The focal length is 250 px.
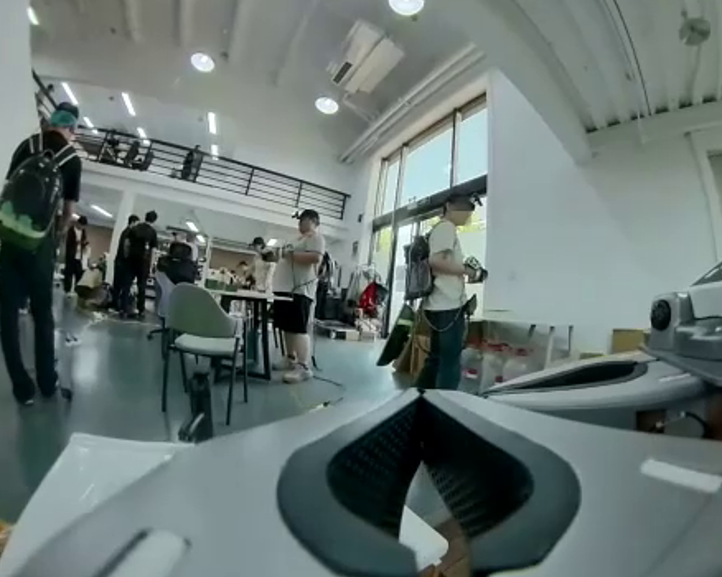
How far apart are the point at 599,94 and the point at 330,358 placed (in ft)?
13.23

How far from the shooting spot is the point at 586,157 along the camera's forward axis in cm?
160.2

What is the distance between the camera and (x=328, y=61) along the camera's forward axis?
4299mm

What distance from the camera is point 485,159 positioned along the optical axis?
3215 mm

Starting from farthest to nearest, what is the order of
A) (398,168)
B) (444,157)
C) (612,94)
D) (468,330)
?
(398,168) → (444,157) → (468,330) → (612,94)

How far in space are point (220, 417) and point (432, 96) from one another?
5634 mm

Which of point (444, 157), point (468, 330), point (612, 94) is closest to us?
point (612, 94)

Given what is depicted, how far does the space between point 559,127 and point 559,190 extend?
0.75 m

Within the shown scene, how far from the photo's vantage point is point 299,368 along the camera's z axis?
8.042 feet

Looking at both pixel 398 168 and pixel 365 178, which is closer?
pixel 398 168

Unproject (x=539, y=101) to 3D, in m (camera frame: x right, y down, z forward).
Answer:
(1.263, -1.413, 1.240)

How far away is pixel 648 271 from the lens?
1.19m

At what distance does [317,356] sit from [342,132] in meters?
6.18

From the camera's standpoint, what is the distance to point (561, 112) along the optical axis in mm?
1273

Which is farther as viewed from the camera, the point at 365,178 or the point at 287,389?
the point at 365,178

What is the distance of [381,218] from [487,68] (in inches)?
148.36

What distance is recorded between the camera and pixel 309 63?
14.424ft

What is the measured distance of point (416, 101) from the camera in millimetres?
4090

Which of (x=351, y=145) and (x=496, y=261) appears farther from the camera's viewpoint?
(x=351, y=145)

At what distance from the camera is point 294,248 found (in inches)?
93.92

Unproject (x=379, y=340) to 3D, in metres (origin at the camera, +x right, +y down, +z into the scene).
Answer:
(0.348, 1.011, 4.822)

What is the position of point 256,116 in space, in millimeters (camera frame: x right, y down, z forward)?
(-2850, -4230, 5494)

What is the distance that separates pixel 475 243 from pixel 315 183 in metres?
4.86
